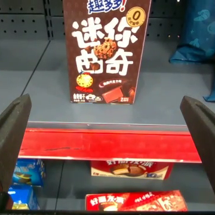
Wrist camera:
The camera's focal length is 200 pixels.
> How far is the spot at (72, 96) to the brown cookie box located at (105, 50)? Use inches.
3.3 inches
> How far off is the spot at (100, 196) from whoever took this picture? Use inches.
19.8 inches
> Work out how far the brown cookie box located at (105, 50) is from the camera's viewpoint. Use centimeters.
24.6 centimeters
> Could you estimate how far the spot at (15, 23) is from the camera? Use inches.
17.5 inches
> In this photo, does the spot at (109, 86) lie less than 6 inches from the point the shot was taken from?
no
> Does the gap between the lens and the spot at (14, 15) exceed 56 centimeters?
no
